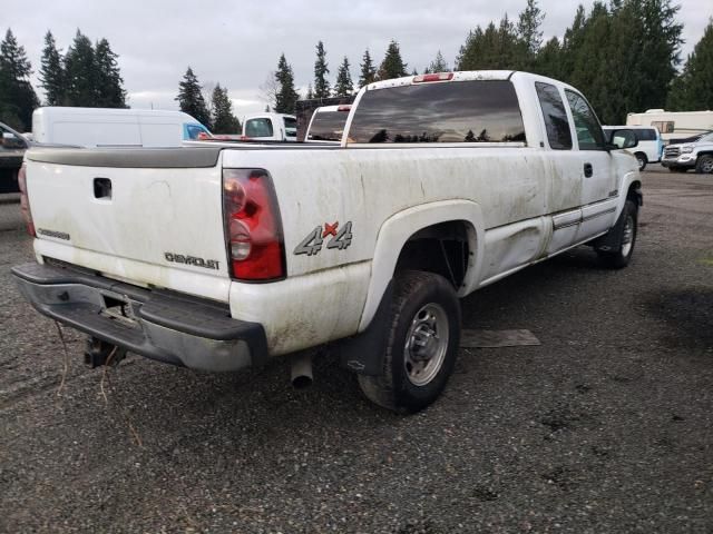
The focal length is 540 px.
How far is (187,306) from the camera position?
2236mm

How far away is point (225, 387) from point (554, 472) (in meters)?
1.88

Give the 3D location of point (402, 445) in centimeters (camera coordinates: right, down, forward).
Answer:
(23, 88, 267)

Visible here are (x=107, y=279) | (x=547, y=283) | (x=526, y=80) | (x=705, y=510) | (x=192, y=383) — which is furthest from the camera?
(x=547, y=283)

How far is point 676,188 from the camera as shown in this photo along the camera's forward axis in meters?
16.3

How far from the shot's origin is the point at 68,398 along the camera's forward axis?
10.2ft

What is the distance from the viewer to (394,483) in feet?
7.80

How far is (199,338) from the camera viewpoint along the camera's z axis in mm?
2045

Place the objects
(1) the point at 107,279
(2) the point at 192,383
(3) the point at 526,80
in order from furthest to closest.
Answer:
(3) the point at 526,80 > (2) the point at 192,383 > (1) the point at 107,279

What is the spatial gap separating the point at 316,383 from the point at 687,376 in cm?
233

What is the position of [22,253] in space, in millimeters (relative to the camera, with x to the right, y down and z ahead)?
(-4383, -183, 7082)

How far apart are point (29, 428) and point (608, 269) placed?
18.6ft

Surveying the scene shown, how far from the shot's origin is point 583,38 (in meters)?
55.6

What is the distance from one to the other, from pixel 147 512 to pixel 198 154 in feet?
4.75

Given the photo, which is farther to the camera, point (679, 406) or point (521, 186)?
point (521, 186)

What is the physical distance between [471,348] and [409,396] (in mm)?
1200

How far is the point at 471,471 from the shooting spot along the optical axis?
2.45 meters

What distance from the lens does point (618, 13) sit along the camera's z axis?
49656 mm

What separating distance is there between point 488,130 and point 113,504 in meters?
3.39

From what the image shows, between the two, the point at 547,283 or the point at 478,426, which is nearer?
the point at 478,426

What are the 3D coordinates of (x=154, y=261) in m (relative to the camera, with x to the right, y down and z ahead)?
(-0.89, -0.02, 2.36)

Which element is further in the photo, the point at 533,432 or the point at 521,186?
the point at 521,186

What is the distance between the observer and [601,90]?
4791 centimetres
